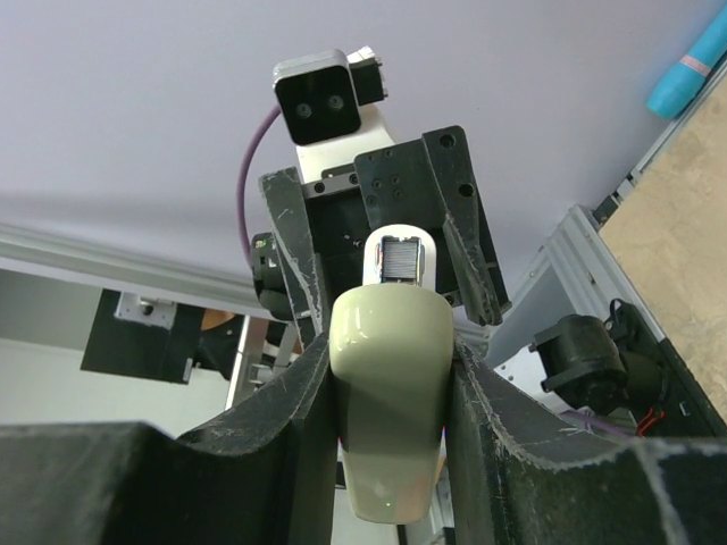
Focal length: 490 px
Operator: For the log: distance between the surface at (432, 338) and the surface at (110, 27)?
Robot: approx 0.587 metres
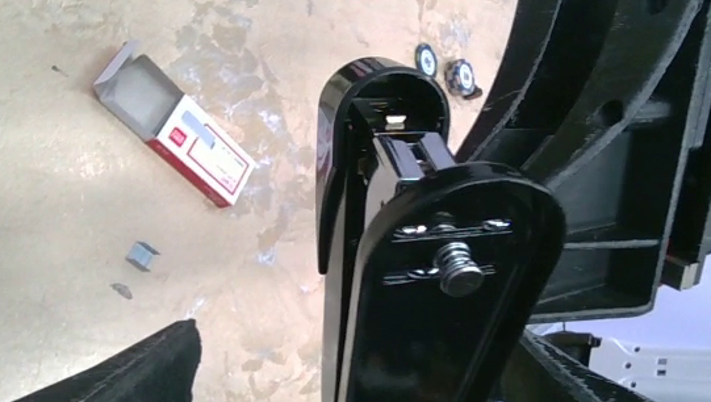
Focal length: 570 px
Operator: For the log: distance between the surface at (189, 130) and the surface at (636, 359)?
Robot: approx 0.438 metres
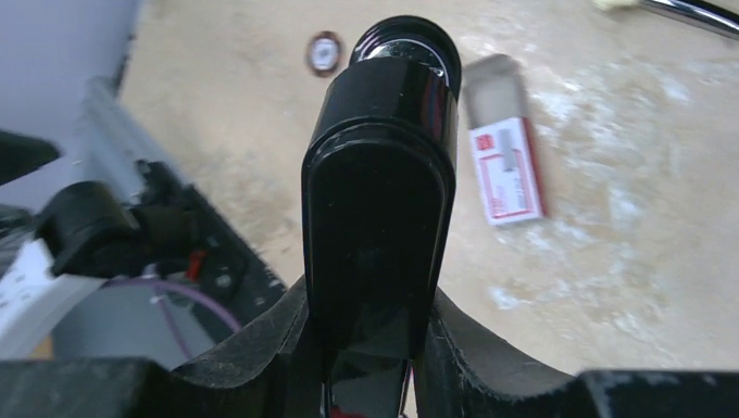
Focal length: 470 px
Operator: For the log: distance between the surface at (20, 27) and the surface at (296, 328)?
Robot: approx 0.668 metres
